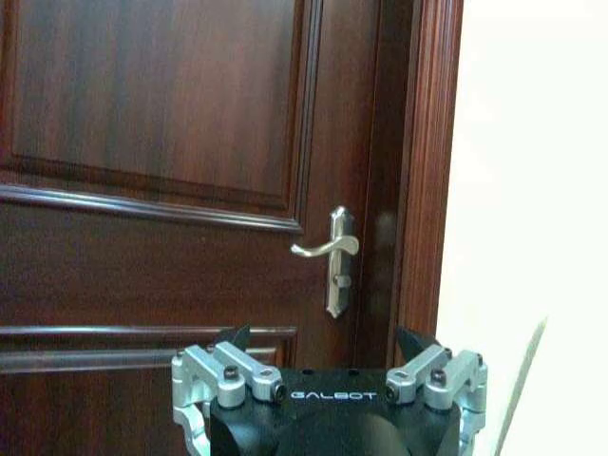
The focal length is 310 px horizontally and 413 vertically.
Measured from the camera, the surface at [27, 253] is 38.9 cm away.
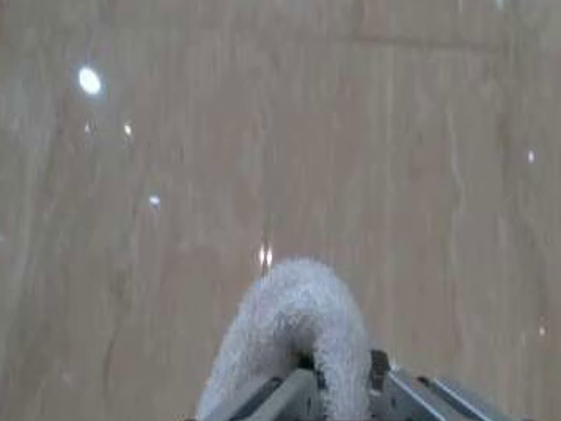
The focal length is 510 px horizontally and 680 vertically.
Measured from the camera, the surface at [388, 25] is 39.5 cm away.
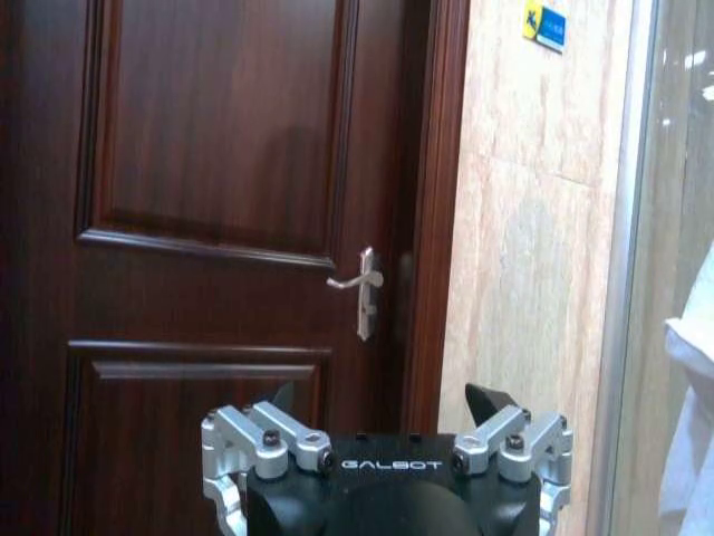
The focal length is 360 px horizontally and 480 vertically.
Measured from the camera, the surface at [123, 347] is 59.9 cm away.
